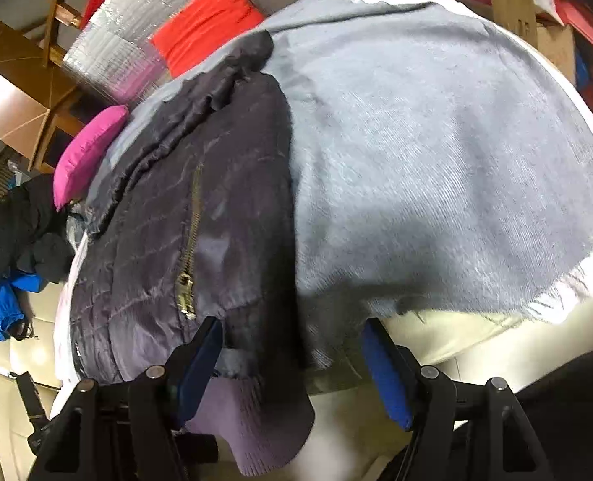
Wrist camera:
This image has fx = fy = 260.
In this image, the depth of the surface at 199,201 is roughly 18.9 centimeters.
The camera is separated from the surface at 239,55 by 26.7 centimeters.
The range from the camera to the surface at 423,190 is 11.4 centimeters.
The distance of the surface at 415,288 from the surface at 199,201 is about 16.2 centimeters.
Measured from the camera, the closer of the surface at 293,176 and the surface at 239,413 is the surface at 239,413.
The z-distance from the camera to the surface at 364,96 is 16.8 centimeters.
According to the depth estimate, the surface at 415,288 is 10.5 centimeters from the camera.
